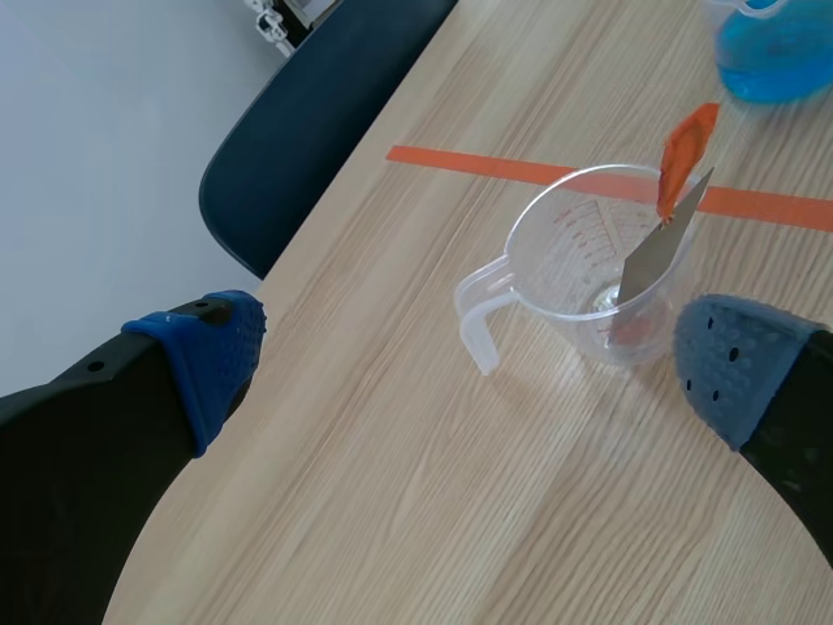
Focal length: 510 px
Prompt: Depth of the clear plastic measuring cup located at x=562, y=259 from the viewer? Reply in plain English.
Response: Along the camera's viewing axis, the clear plastic measuring cup located at x=562, y=259 is 316 mm out.

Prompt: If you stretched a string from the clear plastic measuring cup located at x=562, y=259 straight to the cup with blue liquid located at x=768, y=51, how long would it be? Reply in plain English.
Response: The clear plastic measuring cup located at x=562, y=259 and the cup with blue liquid located at x=768, y=51 are 172 mm apart.

